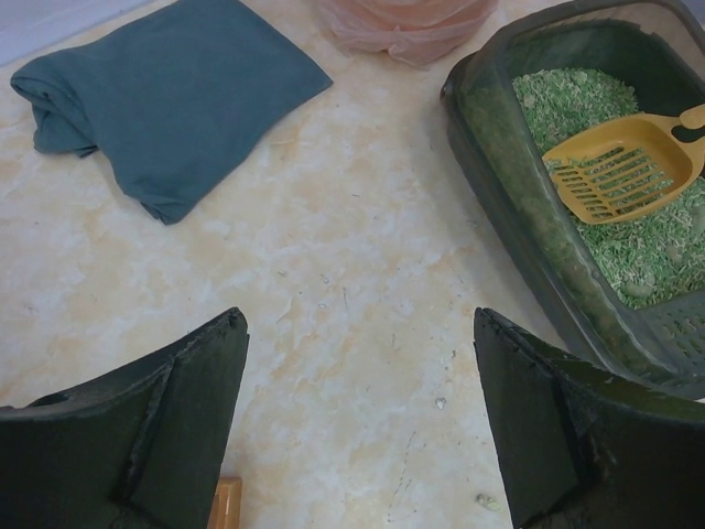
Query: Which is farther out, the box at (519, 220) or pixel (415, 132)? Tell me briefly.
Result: pixel (415, 132)
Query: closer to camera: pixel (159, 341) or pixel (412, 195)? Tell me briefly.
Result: Pixel (159, 341).
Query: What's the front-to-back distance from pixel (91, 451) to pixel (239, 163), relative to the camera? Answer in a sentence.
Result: Depth difference is 35.8 cm.
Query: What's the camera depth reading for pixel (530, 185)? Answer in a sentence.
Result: It's 34.0 cm away.
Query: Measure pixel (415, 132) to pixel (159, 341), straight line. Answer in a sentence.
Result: I get 31.9 cm.
